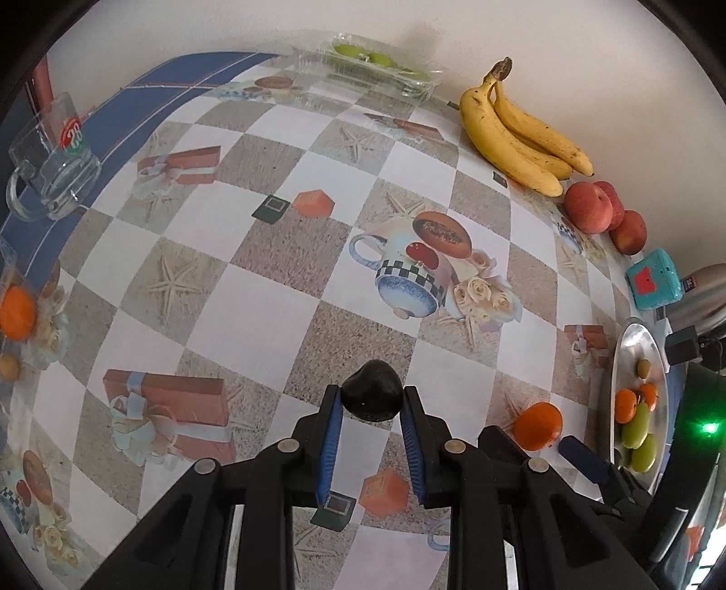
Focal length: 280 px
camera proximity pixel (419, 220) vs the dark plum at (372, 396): The dark plum at (372, 396).
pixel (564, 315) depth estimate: 22.3 cm.
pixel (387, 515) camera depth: 13.7 cm.
